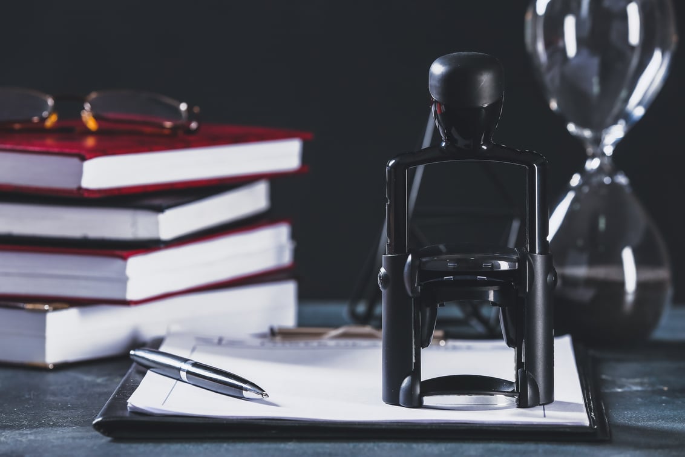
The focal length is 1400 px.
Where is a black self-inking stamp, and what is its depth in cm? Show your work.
Position in the image: (466, 261)
Opposite edges: (466, 52), (466, 398)
Span in pixels = 398 - 52 = 346 px
Physical span ≈ 15.1 cm
Depth = focal length × physical span / span in pixels = 1400 × 15.1 / 346 = 61.1 cm
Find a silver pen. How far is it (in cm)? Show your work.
Position in the image: (196, 374)
Opposite edges: (129, 353), (268, 396)
Span in pixels = √((268 - 129)² + (396 - 353)²) = 145 px
Physical span ≈ 6.7 cm
Depth = focal length × physical span / span in pixels = 1400 × 6.7 / 145 = 64.7 cm
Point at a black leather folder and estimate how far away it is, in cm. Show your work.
Position in the image: (359, 431)
Opposite edges: (92, 424), (606, 424)
Span in pixels = 606 - 92 = 514 px
Physical span ≈ 22.1 cm
Depth = focal length × physical span / span in pixels = 1400 × 22.1 / 514 = 60.2 cm
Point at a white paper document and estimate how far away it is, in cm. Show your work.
Position in the image: (347, 382)
Opposite edges: (145, 379), (580, 385)
Span in pixels = √((580 - 145)² + (385 - 379)²) = 435 px
Physical span ≈ 20.8 cm
Depth = focal length × physical span / span in pixels = 1400 × 20.8 / 435 = 66.9 cm
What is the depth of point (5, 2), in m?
0.979
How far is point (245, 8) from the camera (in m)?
0.976
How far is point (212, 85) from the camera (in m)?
0.987
